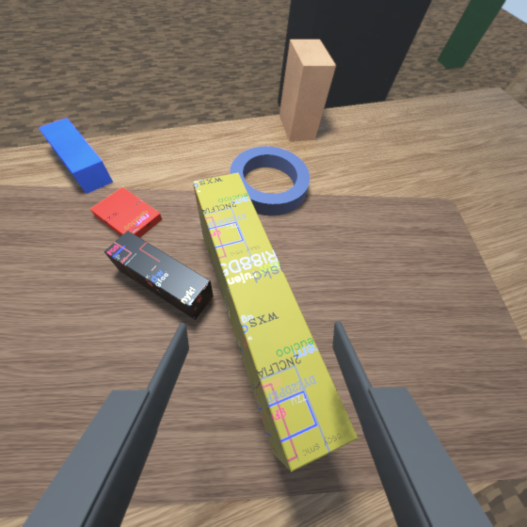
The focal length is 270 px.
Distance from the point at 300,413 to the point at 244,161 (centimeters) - 32cm
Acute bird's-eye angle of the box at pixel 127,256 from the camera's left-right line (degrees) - 31°
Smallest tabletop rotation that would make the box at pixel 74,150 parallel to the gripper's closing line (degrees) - 49°
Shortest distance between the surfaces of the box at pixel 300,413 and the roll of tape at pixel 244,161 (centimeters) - 3cm
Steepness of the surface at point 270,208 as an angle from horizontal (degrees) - 89°
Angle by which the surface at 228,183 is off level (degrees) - 0°
